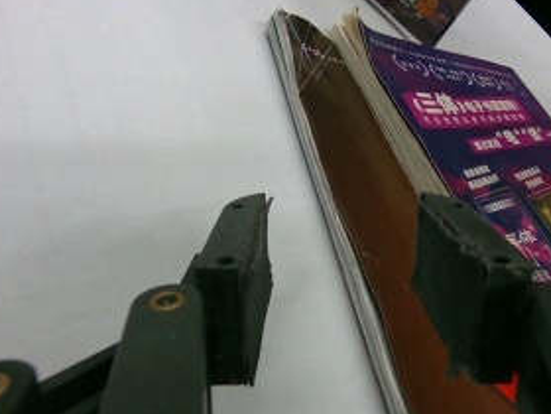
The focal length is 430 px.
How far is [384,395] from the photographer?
0.133 meters

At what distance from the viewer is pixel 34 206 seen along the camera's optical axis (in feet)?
0.421

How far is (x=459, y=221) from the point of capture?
0.085 m

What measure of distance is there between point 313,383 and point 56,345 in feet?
0.235

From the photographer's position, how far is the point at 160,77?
0.179 meters

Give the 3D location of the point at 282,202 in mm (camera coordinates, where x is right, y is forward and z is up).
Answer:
(3, 168, 2)

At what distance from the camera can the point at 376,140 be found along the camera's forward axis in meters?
0.209

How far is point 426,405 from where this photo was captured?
134mm

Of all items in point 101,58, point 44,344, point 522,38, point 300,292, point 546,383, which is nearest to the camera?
point 546,383

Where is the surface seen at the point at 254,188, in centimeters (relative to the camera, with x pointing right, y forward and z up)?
(-0.8, 16.6, 0.7)

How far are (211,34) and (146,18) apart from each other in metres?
0.031

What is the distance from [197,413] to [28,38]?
0.164m

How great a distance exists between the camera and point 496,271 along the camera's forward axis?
6.8cm

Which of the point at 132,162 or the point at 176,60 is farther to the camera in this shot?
the point at 176,60

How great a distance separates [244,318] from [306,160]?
0.120 meters

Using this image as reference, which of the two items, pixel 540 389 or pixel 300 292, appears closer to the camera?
pixel 540 389

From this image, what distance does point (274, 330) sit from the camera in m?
0.136

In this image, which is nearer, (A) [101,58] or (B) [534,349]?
(B) [534,349]

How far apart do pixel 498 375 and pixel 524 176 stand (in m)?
0.199

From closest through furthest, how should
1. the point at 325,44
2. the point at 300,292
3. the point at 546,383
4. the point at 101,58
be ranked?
the point at 546,383
the point at 300,292
the point at 101,58
the point at 325,44

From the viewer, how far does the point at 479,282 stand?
2.81 inches

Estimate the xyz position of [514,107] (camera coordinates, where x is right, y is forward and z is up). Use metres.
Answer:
(0.170, 0.288, 0.070)

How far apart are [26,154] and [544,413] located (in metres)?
0.146
